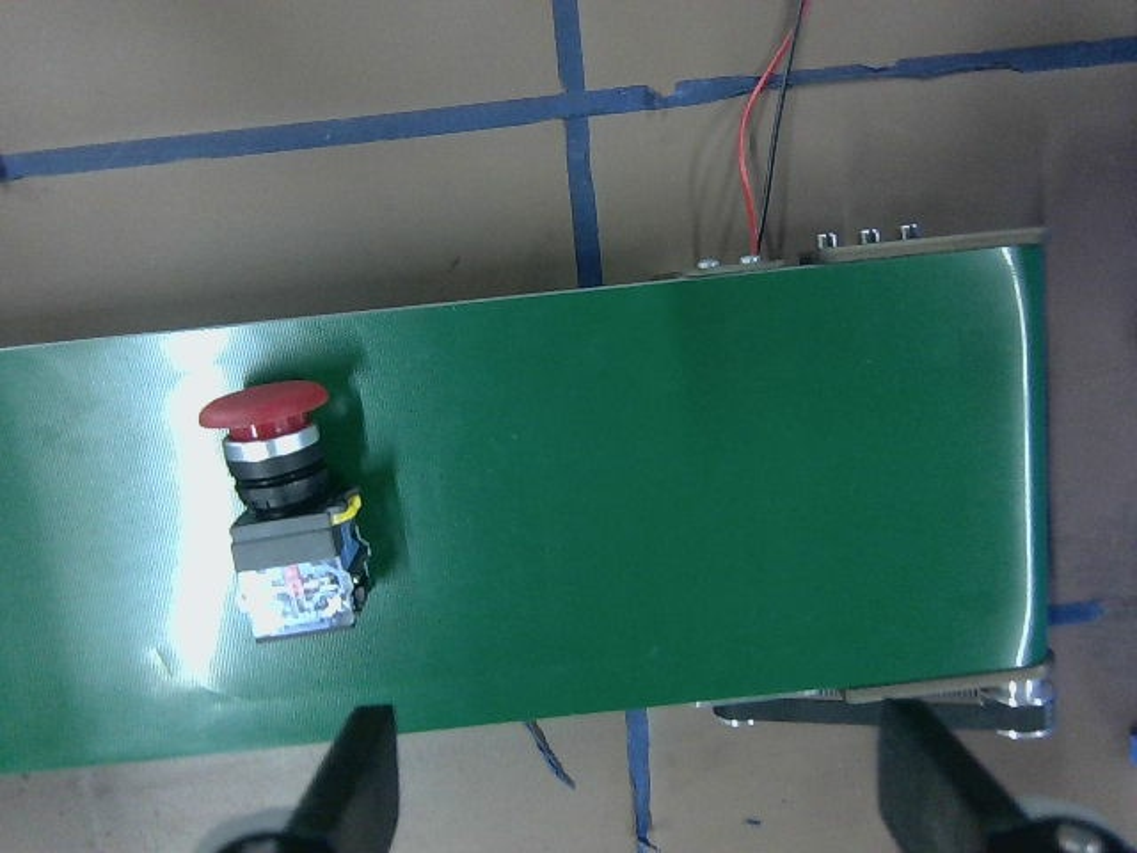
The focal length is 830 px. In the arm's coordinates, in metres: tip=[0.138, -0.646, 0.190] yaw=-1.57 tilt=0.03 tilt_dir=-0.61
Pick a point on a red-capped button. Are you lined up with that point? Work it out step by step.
Red-capped button: pixel (258, 413)
Going straight down, the gripper lands at: (600, 560)
Gap right in the image: about -0.107 m
Gap up in the image: about 0.056 m
Image right, in the arm's axes = (cos(yaw), sin(yaw)) = (cos(-1.57), sin(-1.57)) = (0.001, -1.000)
Image up, in the arm's axes = (-sin(yaw), cos(yaw)) = (1.000, 0.001)
Move = gap right * image right + gap up * image up = -0.107 * (0.001, -1.000) + 0.056 * (1.000, 0.001) = (0.056, 0.107) m
New position = tip + move = (0.138, -0.646) + (0.056, 0.107) = (0.194, -0.539) m
Length of the move = sqrt(0.056^2 + 0.107^2) = 0.121 m
Lined up (within 0.02 m)? 0.121 >= 0.02, so no
